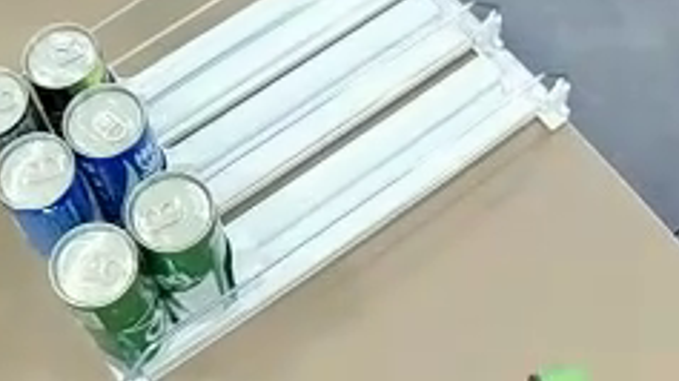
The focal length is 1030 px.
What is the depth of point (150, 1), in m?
0.845
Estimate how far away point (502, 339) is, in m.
0.669
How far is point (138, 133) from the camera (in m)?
0.623
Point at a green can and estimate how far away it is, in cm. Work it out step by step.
Pixel: (173, 219)
Edge pixels: (143, 256), (219, 221)
Size in the image = √((219 - 143)² + (256 - 221)²) = 84 px
Actual size ≈ 4.9 cm
Distance from the camera = focal length · actual size / size in the image = 1030 · 4.9 / 84 = 60.1 cm
